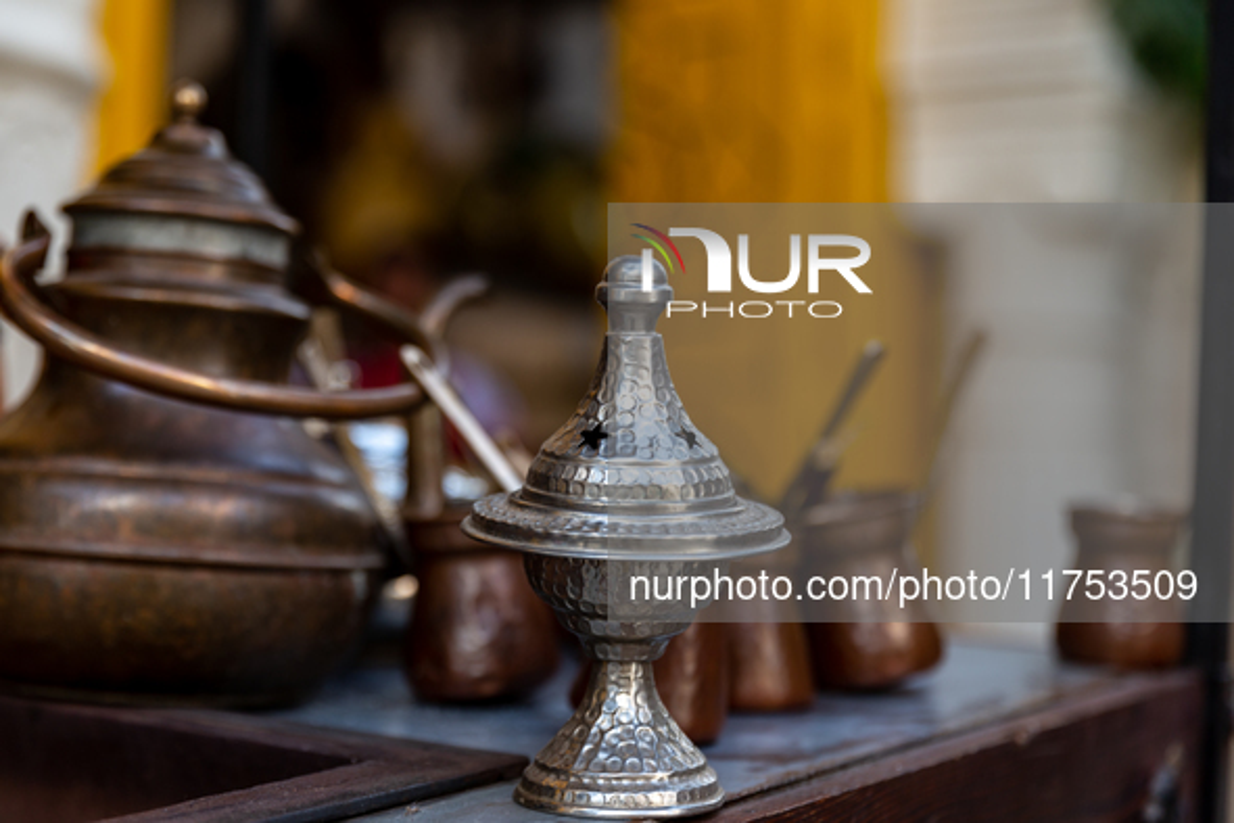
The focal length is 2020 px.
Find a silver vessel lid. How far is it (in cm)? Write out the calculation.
Pixel: (627, 458)
Edge pixels: (627, 558), (631, 257)
Size in pixels = √((631 − 627)² + (558 − 257)²) = 301 px
Real size ≈ 11.9 cm
Distance from the camera = focal length × real size / size in pixels = 2020 × 11.9 / 301 = 79.9 cm
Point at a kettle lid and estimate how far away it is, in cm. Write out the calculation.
Pixel: (186, 176)
Edge pixels: (111, 168), (297, 224)
Size in pixels = √((297 − 111)² + (224 − 168)²) = 194 px
Real size ≈ 9.7 cm
Distance from the camera = focal length × real size / size in pixels = 2020 × 9.7 / 194 = 101.0 cm
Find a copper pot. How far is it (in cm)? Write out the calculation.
Pixel: (865, 621)
Edge pixels: (855, 494), (875, 688)
Size in pixels = √((875 − 855)² + (688 − 494)²) = 195 px
Real size ≈ 10.6 cm
Distance from the camera = focal length × real size / size in pixels = 2020 × 10.6 / 195 = 109.8 cm
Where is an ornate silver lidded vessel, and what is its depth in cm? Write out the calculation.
Pixel: (619, 542)
Edge pixels: (619, 817), (635, 257)
Size in pixels = √((635 − 619)² + (817 − 257)²) = 560 px
Real size ≈ 22.2 cm
Distance from the camera = focal length × real size / size in pixels = 2020 × 22.2 / 560 = 80.1 cm
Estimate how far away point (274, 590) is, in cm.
95.4
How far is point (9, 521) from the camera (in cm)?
93.4
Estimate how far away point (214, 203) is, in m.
1.00
